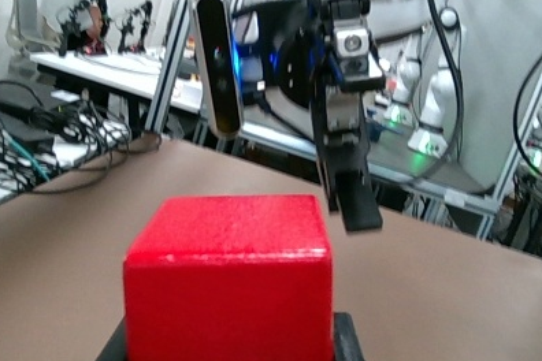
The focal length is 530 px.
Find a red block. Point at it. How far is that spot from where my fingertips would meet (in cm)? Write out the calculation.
Where the fingertips would meet: at (236, 340), depth: about 16.4 cm
Red block: at (227, 274), depth: about 11.2 cm
Ahead = object depth - fingertip depth = 11.2 - 16.4 = -5.2 cm
Right of the fingertips: about 0.1 cm
Down from the fingertips: about -3.4 cm
Straight-line distance = sqrt(ahead^2 + right^2 + down^2) = sqrt((-5.2)^2 + 0.1^2 + (-3.4)^2) = 6.2 cm
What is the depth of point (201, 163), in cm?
140.7
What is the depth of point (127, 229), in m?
0.875
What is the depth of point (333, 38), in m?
0.315
